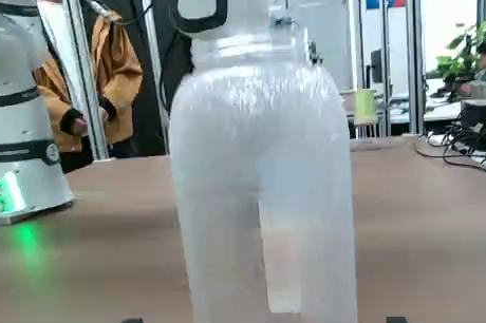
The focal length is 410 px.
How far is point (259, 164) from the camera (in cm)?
17.2
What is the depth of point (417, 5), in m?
1.38
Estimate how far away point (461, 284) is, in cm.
42.8
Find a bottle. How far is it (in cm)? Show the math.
Position in the image: (265, 167)
Edges: (177, 201), (352, 193)
Span in the image = √((352 - 177)² + (201 - 193)²) = 175 px
Actual span ≈ 8.1 cm
Distance from the camera = focal length × actual span / span in the image = 410 × 8.1 / 175 = 19.0 cm
